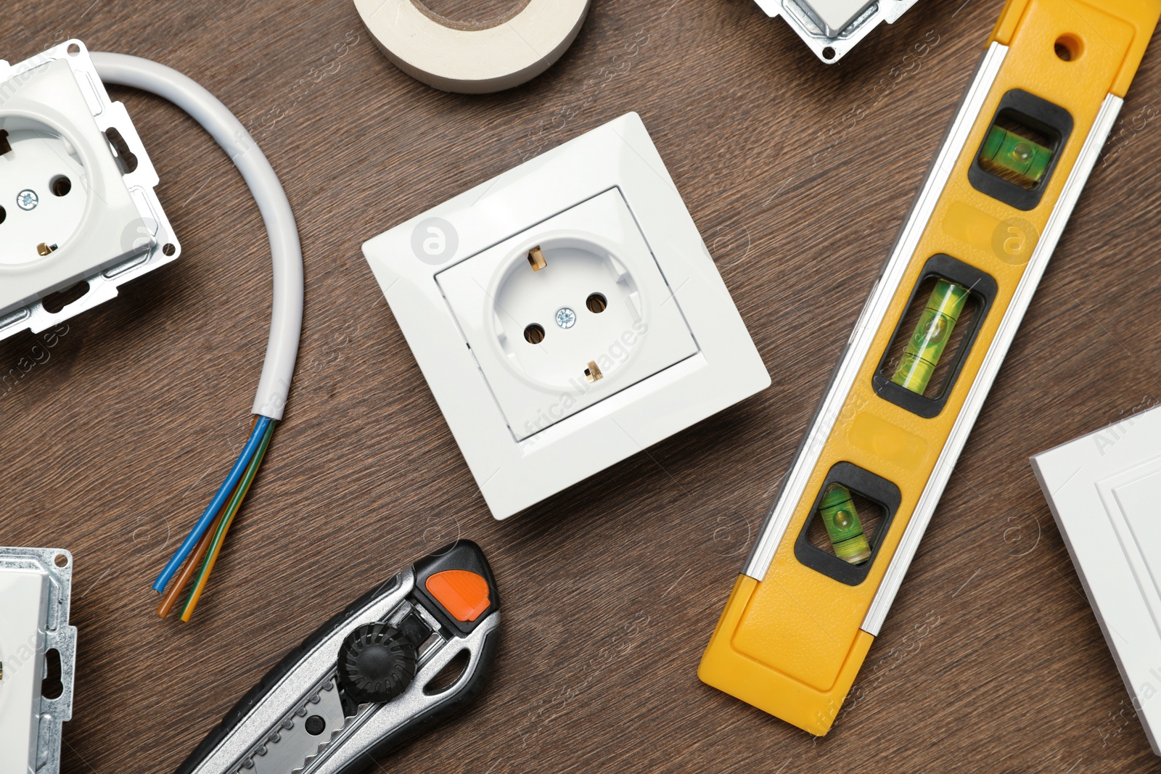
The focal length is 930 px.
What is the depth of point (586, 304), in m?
0.255
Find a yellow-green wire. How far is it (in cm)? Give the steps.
Pixel: (226, 527)
Opposite edges: (183, 620), (272, 423)
Apparent size = √((272 - 183)² + (620 - 423)²) = 216 px
Actual size ≈ 6.1 cm
Distance = focal length × actual size / apparent size = 930 × 6.1 / 216 = 26.3 cm
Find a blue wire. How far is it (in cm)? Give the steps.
Pixel: (214, 505)
Opposite edges: (158, 593), (270, 419)
Apparent size = √((270 - 158)² + (593 - 419)²) = 207 px
Actual size ≈ 5.7 cm
Distance = focal length × actual size / apparent size = 930 × 5.7 / 207 = 25.6 cm
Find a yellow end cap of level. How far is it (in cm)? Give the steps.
Pixel: (772, 680)
Opposite edges: (710, 640), (839, 706)
Apparent size = √((839 - 710)² + (706 - 640)²) = 145 px
Actual size ≈ 4.1 cm
Distance = focal length × actual size / apparent size = 930 × 4.1 / 145 = 26.3 cm
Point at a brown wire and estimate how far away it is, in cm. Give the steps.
Pixel: (191, 559)
Opposite edges: (164, 615), (257, 418)
Apparent size = √((257 - 164)² + (615 - 418)²) = 218 px
Actual size ≈ 6.1 cm
Distance = focal length × actual size / apparent size = 930 × 6.1 / 218 = 26.0 cm
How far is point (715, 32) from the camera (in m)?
0.270
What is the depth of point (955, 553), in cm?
27.0
